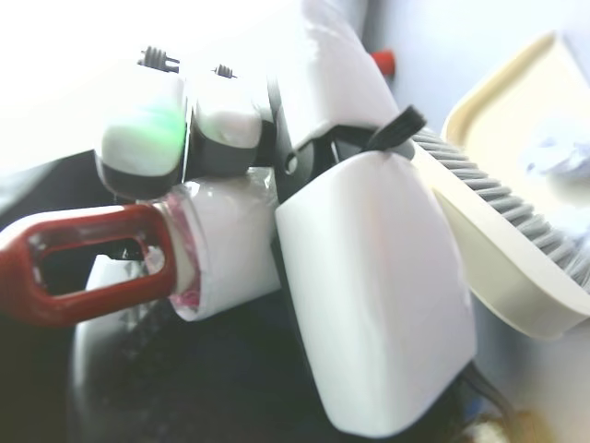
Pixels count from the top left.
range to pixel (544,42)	19.6 cm
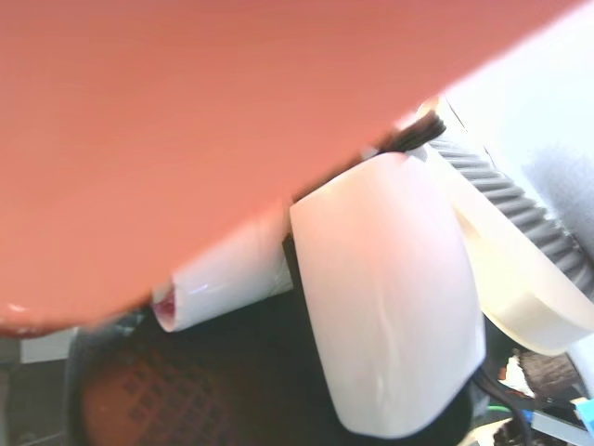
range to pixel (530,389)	33.5 cm
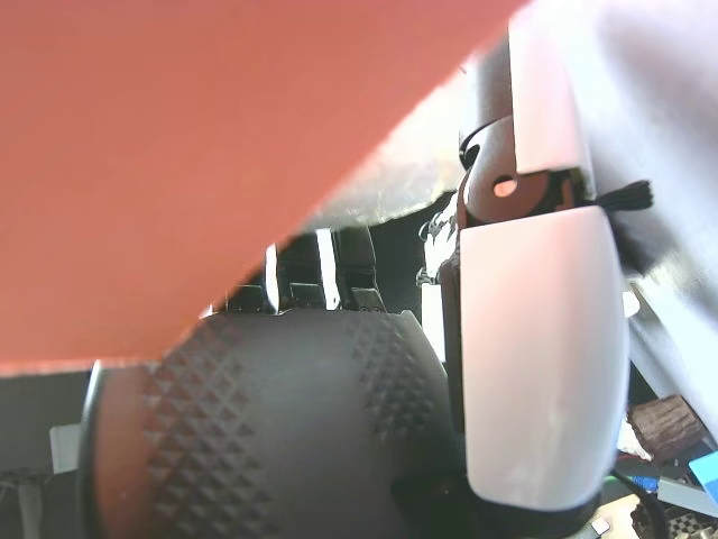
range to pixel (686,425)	31.6 cm
